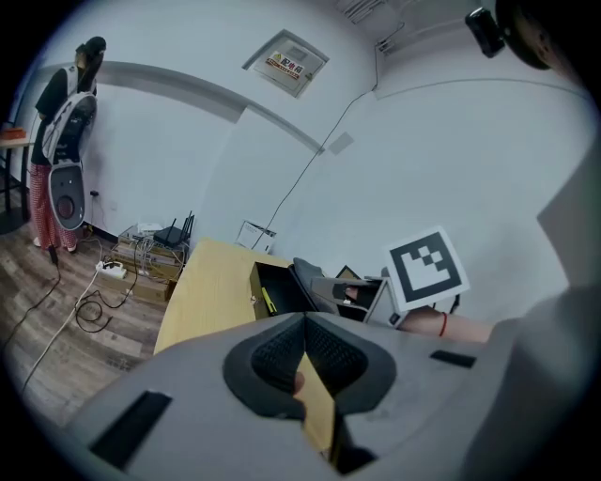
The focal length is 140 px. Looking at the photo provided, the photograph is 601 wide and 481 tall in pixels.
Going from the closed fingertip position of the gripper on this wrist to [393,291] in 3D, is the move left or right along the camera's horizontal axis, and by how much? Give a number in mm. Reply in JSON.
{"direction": "right", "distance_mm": 77}

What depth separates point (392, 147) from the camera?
611 millimetres

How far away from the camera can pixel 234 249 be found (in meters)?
0.50

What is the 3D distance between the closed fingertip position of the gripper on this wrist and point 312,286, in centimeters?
10.6

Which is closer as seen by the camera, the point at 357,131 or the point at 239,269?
the point at 239,269

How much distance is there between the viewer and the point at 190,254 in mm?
926

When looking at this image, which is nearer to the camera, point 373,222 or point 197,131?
point 373,222

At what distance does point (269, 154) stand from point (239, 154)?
0.20 m

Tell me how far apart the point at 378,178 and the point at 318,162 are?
571 millimetres

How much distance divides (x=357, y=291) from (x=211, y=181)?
3.589 feet

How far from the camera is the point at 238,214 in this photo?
1021 mm

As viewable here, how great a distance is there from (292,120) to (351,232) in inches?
34.27

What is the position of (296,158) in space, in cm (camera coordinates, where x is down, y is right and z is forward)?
(-62.6, -4.0, 99.1)

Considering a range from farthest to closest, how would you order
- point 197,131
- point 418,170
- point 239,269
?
point 197,131, point 418,170, point 239,269

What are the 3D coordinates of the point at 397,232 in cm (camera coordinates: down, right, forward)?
(-3.1, 38.8, 50.8)

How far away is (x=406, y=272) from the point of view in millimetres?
110

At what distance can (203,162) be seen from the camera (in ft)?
2.77

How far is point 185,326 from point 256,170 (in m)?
1.00

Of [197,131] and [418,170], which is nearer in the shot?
[418,170]

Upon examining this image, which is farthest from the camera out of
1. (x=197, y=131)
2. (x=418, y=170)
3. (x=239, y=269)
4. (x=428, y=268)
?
(x=197, y=131)

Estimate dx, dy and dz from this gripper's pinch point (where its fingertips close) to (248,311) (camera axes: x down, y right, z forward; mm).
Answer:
(108, -128, 181)

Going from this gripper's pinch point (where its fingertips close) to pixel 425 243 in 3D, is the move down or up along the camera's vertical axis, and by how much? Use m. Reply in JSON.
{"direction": "up", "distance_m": 0.050}

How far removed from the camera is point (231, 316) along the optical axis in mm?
256

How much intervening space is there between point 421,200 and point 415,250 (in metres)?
0.53

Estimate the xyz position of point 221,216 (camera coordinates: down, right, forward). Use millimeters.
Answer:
(-179, -605, 977)

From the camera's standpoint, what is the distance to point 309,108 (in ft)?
2.67

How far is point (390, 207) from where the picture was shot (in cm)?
56.3
